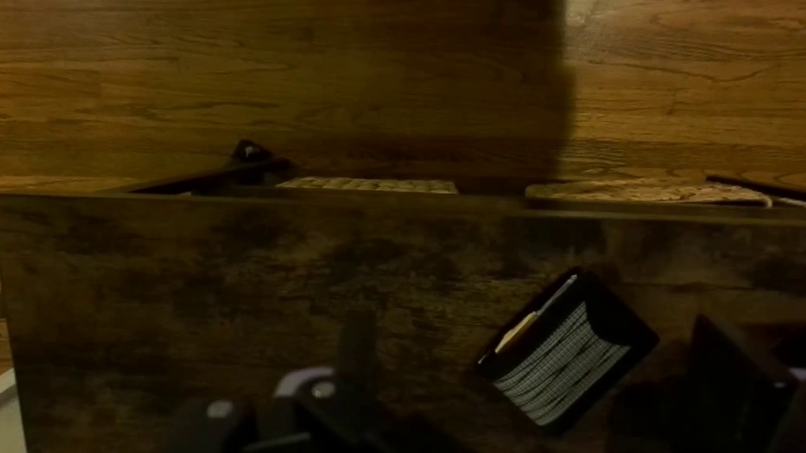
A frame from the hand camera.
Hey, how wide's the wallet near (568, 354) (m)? roughly 0.114 meters
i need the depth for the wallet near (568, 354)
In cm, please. roughly 43.4 centimeters
